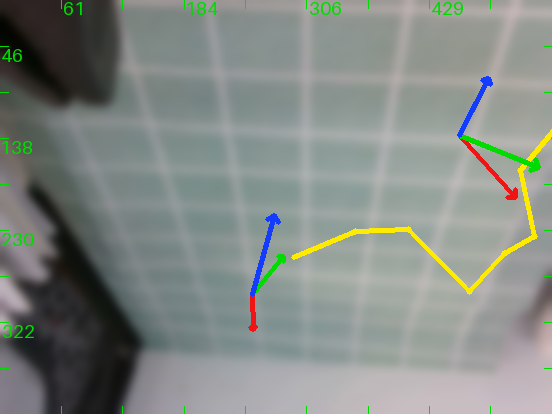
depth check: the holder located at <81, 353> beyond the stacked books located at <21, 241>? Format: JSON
{"estimate": true}
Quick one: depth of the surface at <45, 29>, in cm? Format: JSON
{"estimate_cm": 8.1}
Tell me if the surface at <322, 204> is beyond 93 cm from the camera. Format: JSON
{"estimate": false}
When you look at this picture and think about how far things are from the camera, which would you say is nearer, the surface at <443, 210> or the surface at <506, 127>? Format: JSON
{"estimate": "surface at <506, 127>"}
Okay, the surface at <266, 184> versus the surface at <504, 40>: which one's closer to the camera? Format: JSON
{"estimate": "surface at <504, 40>"}
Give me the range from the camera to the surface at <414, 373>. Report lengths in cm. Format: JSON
{"estimate_cm": 54.8}
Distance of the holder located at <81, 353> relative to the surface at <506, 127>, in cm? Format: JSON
{"estimate_cm": 38.9}
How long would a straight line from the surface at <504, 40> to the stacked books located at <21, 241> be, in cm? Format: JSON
{"estimate_cm": 28.7}
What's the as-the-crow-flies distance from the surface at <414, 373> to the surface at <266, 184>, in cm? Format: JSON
{"estimate_cm": 30.4}
